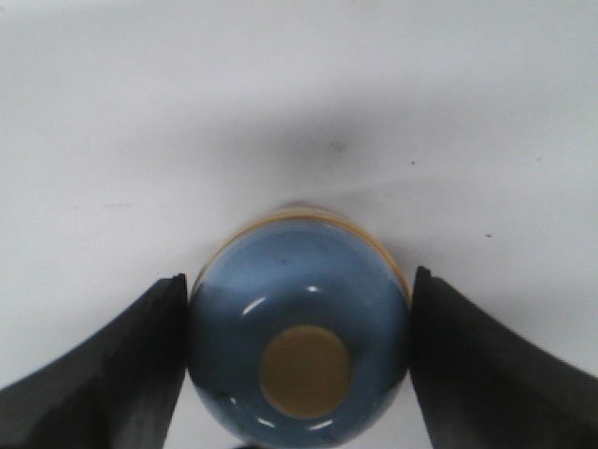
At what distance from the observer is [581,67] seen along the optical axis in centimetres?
17.5

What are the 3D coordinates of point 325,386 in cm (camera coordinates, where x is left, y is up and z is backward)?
(-0.5, -3.8, -9.6)

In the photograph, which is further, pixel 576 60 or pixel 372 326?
pixel 576 60

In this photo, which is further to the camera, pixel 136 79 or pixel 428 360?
pixel 136 79

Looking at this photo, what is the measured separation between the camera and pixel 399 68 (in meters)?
0.172

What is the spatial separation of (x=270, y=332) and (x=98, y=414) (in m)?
0.035

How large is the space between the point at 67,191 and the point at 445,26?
151mm

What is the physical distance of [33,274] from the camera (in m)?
0.167

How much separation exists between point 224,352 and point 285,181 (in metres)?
0.084

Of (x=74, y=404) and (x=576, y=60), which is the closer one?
(x=74, y=404)

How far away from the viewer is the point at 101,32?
0.545ft

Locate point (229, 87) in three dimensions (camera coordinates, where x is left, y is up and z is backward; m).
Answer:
(0.026, 0.043, -0.169)

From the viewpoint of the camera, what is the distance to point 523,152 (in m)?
0.175

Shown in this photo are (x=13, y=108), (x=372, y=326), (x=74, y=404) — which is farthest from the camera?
(x=13, y=108)

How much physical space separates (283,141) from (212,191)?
0.032 metres

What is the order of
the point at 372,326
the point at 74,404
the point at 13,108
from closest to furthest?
1. the point at 74,404
2. the point at 372,326
3. the point at 13,108

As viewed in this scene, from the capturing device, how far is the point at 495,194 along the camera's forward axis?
0.174 metres

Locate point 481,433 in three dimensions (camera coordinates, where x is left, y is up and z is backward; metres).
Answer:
(-0.033, -0.041, -0.083)

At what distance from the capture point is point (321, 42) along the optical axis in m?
0.170

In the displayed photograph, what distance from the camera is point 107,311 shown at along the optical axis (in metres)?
0.168

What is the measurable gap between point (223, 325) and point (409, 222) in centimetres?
9.6

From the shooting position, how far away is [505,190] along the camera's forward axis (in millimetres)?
174

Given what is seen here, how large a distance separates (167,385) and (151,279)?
7.3 cm
